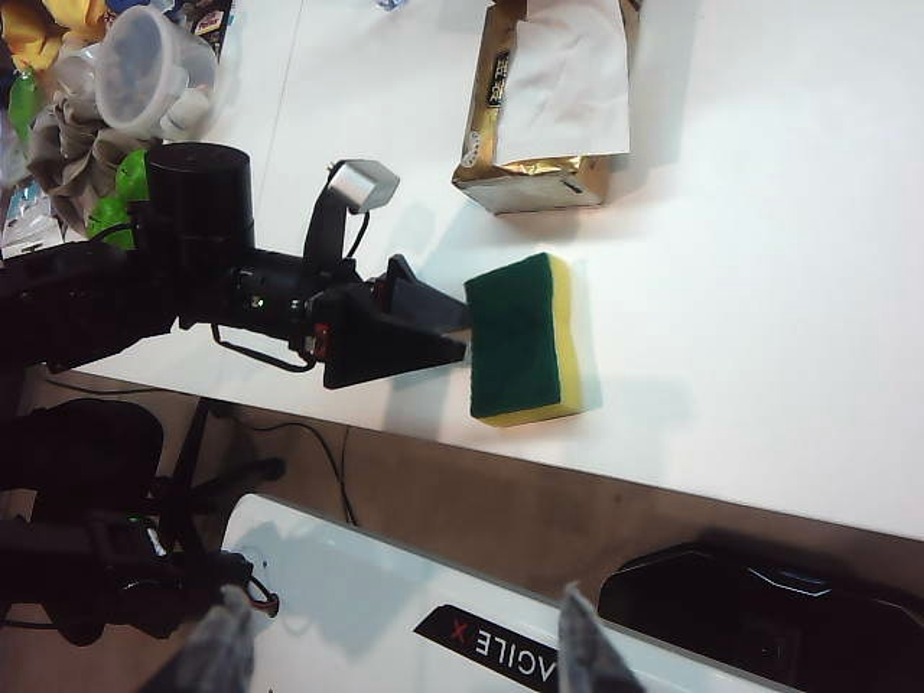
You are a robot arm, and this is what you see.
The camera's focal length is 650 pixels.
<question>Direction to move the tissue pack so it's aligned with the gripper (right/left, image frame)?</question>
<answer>Left</answer>
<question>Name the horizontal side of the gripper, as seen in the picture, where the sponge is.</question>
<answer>Right</answer>
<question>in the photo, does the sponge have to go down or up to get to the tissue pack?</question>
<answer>Up</answer>
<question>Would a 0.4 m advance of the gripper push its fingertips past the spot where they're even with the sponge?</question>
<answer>Yes</answer>
